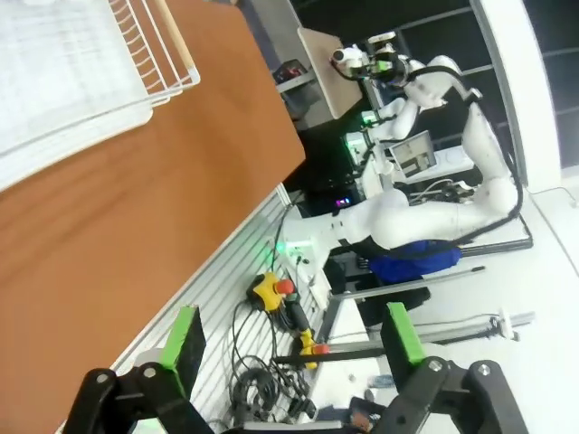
How far from the camera would you say pixel (532, 130) is, in inches? Return JSON. Answer: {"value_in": 108.4}
Give the depth of the yellow stop button located at (272, 289) relative to the camera. Report lengths in inches. Return JSON. Answer: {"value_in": 32.2}
